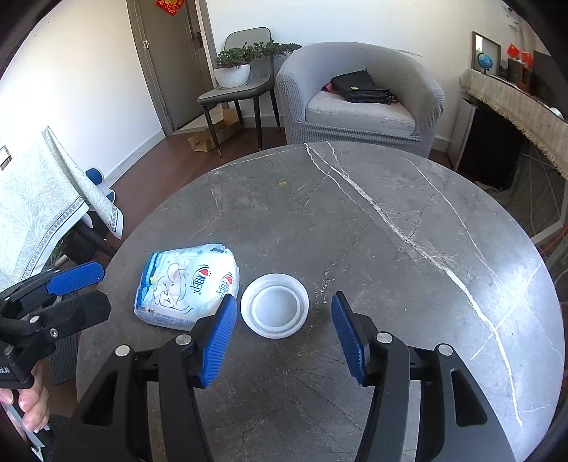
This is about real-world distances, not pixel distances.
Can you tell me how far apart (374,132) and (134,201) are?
4.696 ft

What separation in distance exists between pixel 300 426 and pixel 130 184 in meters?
1.794

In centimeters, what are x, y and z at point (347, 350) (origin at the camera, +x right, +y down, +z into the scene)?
(2.7, 4.7, 8.1)

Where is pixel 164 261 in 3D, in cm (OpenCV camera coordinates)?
(-8.6, 1.5, 14.1)

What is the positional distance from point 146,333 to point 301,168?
0.211 m

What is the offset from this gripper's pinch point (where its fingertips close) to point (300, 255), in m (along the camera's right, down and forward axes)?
(0.011, -0.025, 0.026)

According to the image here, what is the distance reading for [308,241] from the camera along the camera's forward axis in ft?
0.531

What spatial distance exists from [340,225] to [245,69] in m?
1.275

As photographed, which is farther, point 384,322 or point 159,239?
point 159,239

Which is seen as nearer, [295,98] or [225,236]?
[225,236]

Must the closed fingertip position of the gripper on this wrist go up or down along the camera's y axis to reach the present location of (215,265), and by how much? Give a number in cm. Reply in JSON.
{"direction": "up", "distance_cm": 2.0}

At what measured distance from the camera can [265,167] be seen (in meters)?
0.231

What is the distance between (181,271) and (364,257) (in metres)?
0.126

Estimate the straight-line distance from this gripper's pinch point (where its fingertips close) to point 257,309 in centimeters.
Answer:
1.8

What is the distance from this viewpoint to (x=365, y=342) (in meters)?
0.073

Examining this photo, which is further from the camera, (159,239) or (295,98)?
(295,98)

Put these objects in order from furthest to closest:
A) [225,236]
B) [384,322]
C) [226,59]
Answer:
1. [226,59]
2. [225,236]
3. [384,322]

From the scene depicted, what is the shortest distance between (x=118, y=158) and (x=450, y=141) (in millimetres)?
2687

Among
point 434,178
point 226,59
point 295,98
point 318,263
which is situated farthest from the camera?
point 226,59

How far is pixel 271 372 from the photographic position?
0.350ft

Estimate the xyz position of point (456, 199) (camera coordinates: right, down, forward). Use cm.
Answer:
(18.3, -4.2, 17.4)

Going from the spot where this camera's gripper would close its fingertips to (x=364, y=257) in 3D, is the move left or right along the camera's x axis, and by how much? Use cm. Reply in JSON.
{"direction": "right", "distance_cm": 5.7}

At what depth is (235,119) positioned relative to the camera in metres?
1.489

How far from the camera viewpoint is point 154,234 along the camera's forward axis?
0.187m

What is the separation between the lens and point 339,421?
8.4cm

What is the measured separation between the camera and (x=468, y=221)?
15.5 cm

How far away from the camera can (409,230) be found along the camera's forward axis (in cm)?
15.7
